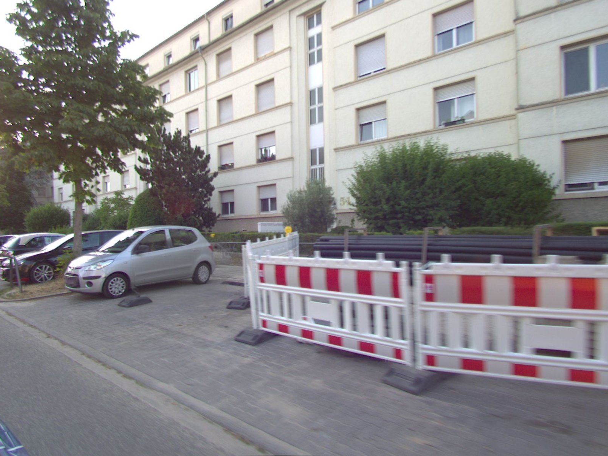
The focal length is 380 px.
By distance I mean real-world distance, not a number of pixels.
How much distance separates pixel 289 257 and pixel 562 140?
1008 centimetres

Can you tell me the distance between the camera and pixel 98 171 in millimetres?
10009

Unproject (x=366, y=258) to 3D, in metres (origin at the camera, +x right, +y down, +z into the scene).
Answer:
(1.45, 0.70, 8.94)

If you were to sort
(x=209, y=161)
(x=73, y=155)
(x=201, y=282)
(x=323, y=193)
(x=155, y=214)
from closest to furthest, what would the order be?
(x=201, y=282) < (x=73, y=155) < (x=323, y=193) < (x=155, y=214) < (x=209, y=161)

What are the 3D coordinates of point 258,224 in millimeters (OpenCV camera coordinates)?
(-2744, -229, 22680)

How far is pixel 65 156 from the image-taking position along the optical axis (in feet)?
32.6

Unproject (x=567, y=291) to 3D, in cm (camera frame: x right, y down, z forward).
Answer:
(209, 49, 313)

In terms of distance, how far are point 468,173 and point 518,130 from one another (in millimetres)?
4006

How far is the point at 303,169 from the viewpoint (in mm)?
20731

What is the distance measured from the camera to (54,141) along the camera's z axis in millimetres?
9525

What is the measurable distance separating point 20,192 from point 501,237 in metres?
54.1

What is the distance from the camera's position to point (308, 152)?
2073 cm

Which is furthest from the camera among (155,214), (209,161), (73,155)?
(209,161)

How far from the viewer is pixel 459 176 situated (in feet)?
36.7

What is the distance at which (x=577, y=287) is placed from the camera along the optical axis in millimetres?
3101

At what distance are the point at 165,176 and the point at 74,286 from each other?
14180 mm

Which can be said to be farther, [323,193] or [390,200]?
[323,193]

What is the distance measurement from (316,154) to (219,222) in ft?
25.9

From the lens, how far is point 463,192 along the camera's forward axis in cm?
1127

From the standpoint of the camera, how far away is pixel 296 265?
4.48 m

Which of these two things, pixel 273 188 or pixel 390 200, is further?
pixel 273 188

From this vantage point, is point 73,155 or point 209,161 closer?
point 73,155

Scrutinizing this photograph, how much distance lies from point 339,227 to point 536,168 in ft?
24.6
